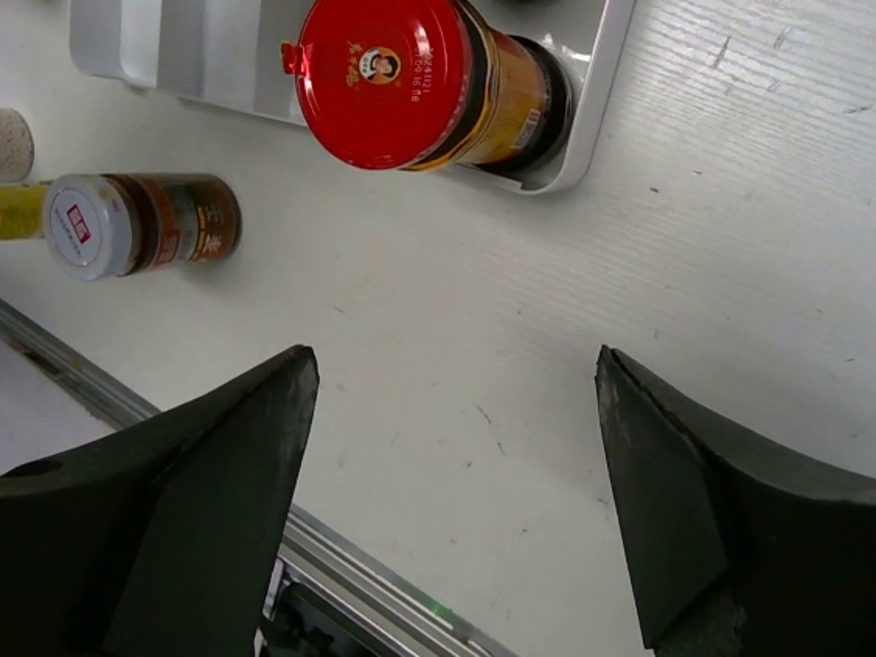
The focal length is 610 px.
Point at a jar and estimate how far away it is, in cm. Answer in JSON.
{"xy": [111, 225], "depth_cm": 33.0}
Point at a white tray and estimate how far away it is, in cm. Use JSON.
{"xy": [196, 28], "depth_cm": 39.3}
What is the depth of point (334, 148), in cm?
21.1
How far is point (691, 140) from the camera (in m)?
0.29
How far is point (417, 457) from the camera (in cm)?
39.0
